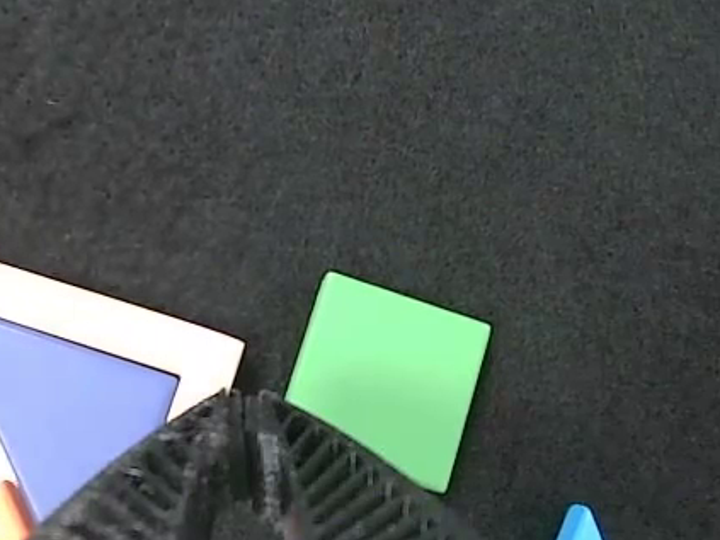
Out of the surface at (55, 404) and the surface at (533, 409), closest to the camera is the surface at (55, 404).
The Euclidean distance from the surface at (416, 210) to the surface at (55, 404) measures 8 centimetres.
In camera coordinates, the surface at (416, 210) has a depth of 17 centimetres.
The surface at (581, 225) sits 18 centimetres from the camera.
The surface at (171, 172) sits 16 centimetres from the camera.
In camera coordinates, the surface at (538, 321) has a depth of 17 centimetres.
